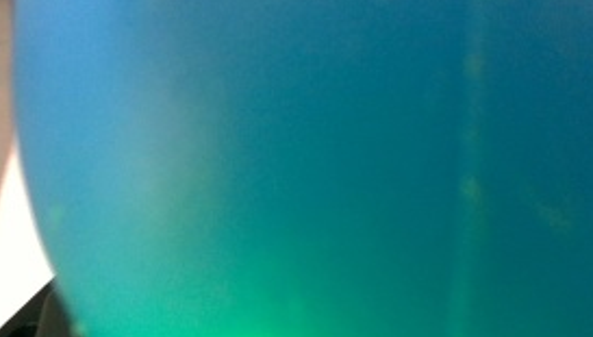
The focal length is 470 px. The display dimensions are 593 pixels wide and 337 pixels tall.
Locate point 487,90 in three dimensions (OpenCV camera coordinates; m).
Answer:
(0.018, -0.007, 0.045)

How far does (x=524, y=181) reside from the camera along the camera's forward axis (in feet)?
0.150

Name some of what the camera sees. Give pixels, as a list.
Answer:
- blue bottle [383,153]

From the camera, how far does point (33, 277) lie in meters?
0.262

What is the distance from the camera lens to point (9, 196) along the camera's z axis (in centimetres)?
30.2

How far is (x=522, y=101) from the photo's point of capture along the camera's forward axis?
0.045m

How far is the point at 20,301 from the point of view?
0.252 metres

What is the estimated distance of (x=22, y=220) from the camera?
0.288 metres

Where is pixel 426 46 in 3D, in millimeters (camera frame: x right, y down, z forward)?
(12, -11, 45)

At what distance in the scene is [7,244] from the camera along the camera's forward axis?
277 millimetres

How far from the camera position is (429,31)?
45 mm
